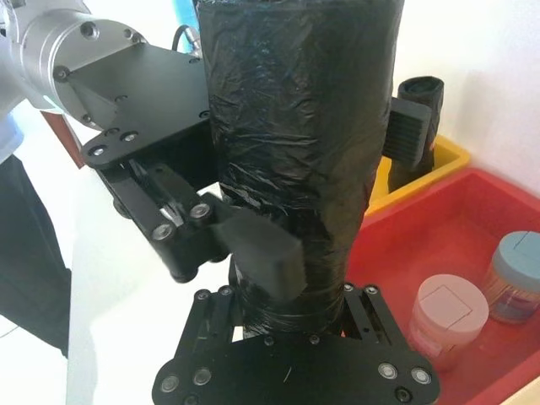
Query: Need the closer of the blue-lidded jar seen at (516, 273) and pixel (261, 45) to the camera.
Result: Pixel (261, 45).
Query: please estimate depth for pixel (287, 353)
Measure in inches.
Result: Around 4.2 in.
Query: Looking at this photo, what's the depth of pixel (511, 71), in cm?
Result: Around 31.8 cm.
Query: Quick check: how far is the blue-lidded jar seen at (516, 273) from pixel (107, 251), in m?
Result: Around 0.474 m.
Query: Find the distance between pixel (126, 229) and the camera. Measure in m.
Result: Around 0.490 m.
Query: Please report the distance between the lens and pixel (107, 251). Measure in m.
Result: Around 0.466 m.
